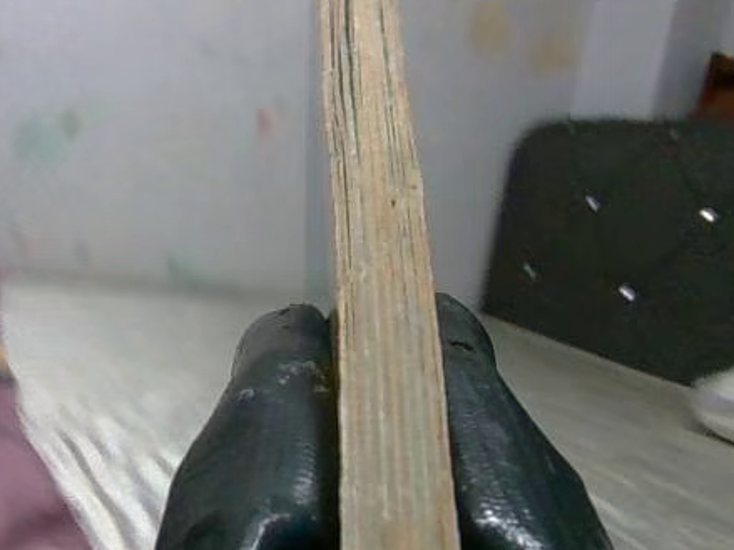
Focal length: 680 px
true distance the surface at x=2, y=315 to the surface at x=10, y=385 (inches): 12.3
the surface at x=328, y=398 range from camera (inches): 2.7
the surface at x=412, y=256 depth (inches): 2.7
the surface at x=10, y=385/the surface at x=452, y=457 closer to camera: surface at x=452, y=457
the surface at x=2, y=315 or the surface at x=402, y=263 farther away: surface at x=2, y=315
